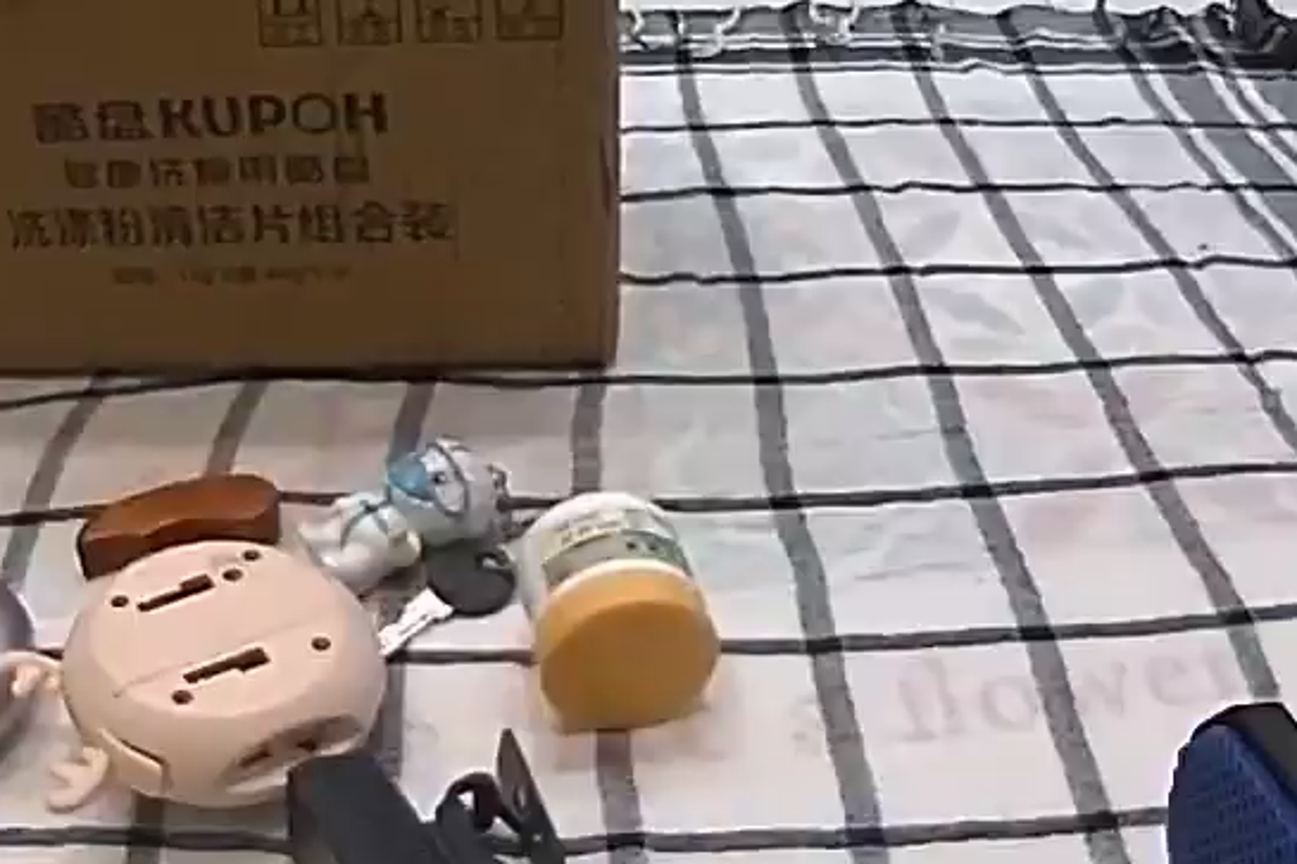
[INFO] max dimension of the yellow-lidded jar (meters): 0.054
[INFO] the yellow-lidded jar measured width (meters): 0.037
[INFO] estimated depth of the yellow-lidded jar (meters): 0.309
